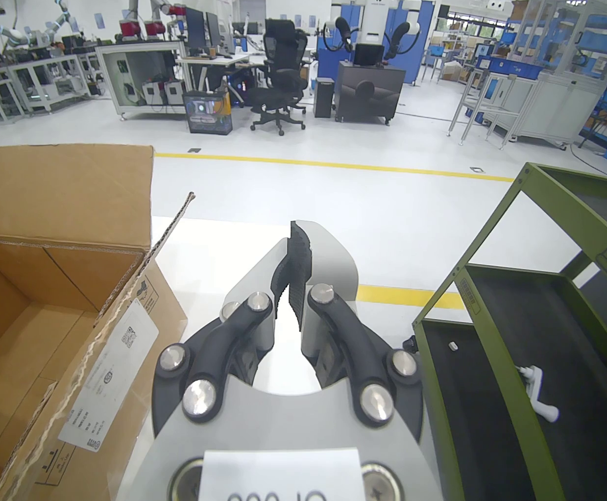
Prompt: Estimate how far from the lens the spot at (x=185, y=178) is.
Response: The camera is 6.3 ft from the spot at (x=185, y=178).

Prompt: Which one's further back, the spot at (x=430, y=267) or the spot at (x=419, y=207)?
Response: Farther: the spot at (x=419, y=207)

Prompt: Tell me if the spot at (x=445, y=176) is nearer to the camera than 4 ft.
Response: No

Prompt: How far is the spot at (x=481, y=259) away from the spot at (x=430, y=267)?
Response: Roughly 1.2 ft in a straight line.

